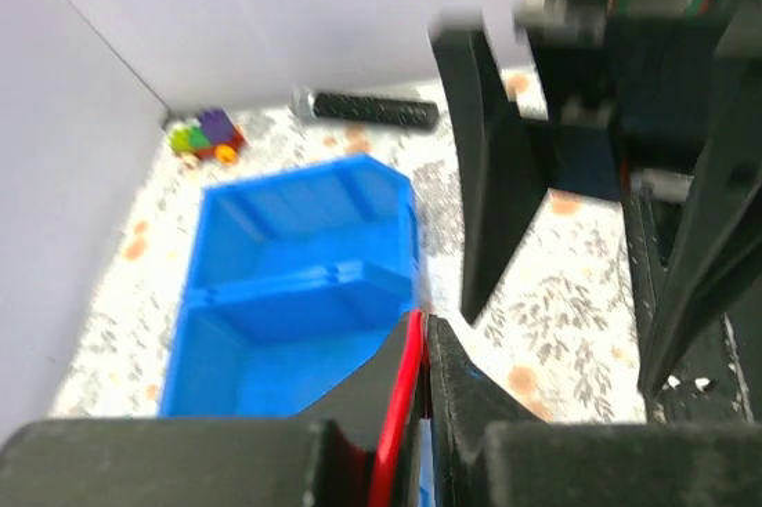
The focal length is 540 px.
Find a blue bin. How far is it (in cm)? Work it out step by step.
Position in the image: (302, 276)
Opposite edges: (186, 285), (416, 285)
Apparent span = 416 - 186 = 230 px
True span ≈ 24.6 cm
Distance from the camera = focal length · true span / apparent span = 540 · 24.6 / 230 = 57.8 cm
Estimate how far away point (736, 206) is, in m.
0.162
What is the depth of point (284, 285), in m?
0.542
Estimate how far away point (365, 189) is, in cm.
64.5
